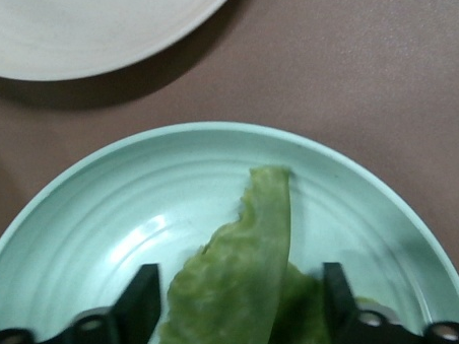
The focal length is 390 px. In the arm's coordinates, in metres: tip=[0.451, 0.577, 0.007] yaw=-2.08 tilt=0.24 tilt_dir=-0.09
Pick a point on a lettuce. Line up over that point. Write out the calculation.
Lettuce: pixel (235, 289)
Going straight down, the gripper lands at: (241, 276)
Gap right in the image ~ 0.001 m
Gap up in the image ~ 0.000 m
Image right, in the arm's axes = (cos(yaw), sin(yaw)) = (cos(-2.08), sin(-2.08)) = (-0.487, -0.873)
Image up, in the arm's axes = (-sin(yaw), cos(yaw)) = (0.873, -0.487)
Move = gap right * image right + gap up * image up = 0.001 * (-0.487, -0.873) + 0.000 * (0.873, -0.487) = (0.000, -0.001) m
Goal = tip + move = (0.451, 0.577) + (0.000, -0.001) = (0.451, 0.576) m
Distance to move = sqrt(0.000**2 + (-0.001)**2) = 0.001 m
Lined up already (within 0.02 m)? 0.001 < 0.02, so yes
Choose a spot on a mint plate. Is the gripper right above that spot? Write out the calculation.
Mint plate: pixel (103, 213)
Going straight down, the gripper lands at: (241, 276)
Gap right in the image ~ -0.052 m
Gap up in the image ~ 0.028 m
Image right, in the arm's axes = (cos(yaw), sin(yaw)) = (cos(-2.08), sin(-2.08)) = (-0.487, -0.873)
Image up, in the arm's axes = (-sin(yaw), cos(yaw)) = (0.873, -0.487)
Move = gap right * image right + gap up * image up = -0.052 * (-0.487, -0.873) + 0.028 * (0.873, -0.487) = (0.050, 0.032) m
Goal = tip + move = (0.451, 0.577) + (0.050, 0.032) = (0.501, 0.609) m
Distance to move = sqrt(0.050**2 + 0.032**2) = 0.059 m
Lined up (within 0.02 m)? 0.059 >= 0.02, so no
